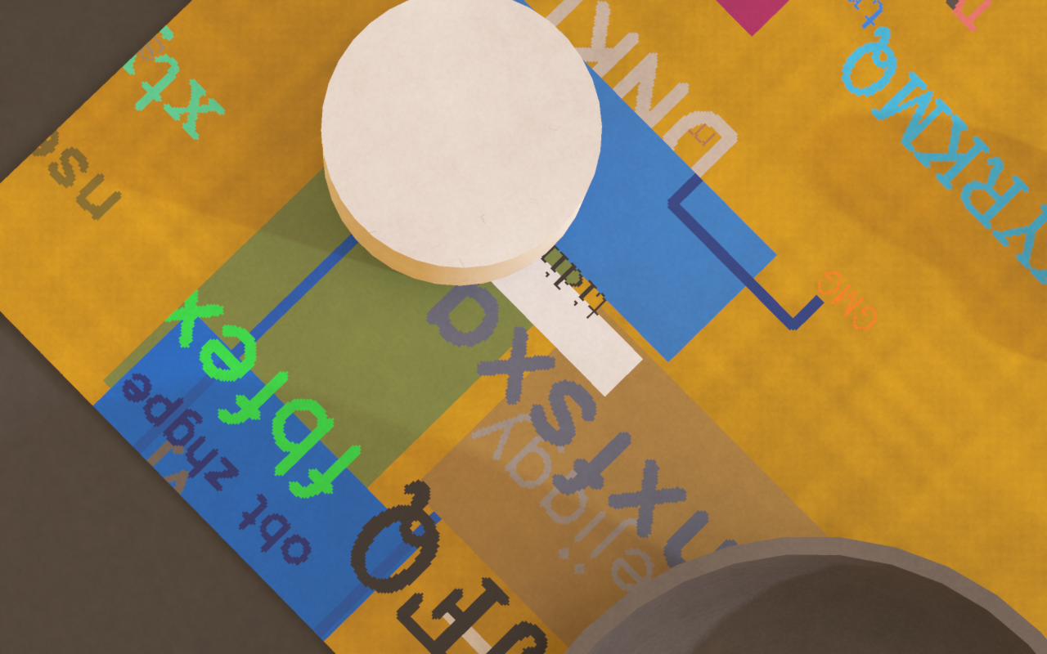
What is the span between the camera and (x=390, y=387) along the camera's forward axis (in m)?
0.661

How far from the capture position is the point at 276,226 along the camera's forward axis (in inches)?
26.12

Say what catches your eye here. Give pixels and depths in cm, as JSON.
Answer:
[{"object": "cylinder", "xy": [460, 138], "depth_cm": 63.9}]

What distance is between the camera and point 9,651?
0.655m

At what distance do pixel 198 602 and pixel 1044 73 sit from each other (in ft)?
0.592

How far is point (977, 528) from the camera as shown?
2.176 feet

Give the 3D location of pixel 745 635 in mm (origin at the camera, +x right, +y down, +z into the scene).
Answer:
(39, 54, 647)

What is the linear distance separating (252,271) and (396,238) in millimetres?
38

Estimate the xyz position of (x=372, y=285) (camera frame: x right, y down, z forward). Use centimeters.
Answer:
(-2.7, -0.7, 66.3)

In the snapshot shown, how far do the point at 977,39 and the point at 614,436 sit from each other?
98 mm

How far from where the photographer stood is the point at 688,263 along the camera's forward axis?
2.185 feet

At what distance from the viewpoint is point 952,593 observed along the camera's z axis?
0.624 meters

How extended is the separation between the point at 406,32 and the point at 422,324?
0.056 m

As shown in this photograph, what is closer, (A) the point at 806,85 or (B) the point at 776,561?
(B) the point at 776,561

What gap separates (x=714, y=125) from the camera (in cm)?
66.9

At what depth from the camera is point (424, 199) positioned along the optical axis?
0.637 metres
